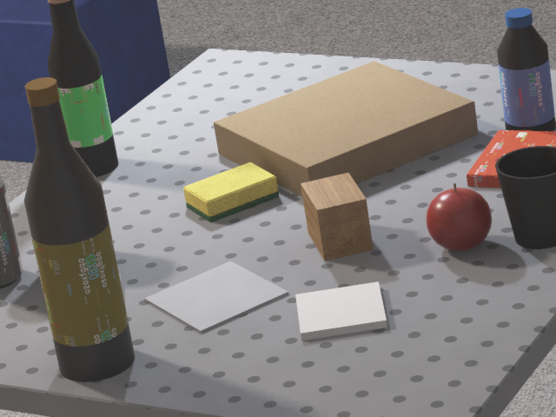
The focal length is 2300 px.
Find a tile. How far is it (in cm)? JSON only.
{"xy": [215, 296], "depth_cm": 237.4}
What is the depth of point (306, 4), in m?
5.046
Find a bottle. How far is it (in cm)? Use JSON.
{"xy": [525, 76], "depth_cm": 259.6}
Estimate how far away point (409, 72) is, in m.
2.864
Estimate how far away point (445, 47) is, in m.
4.695
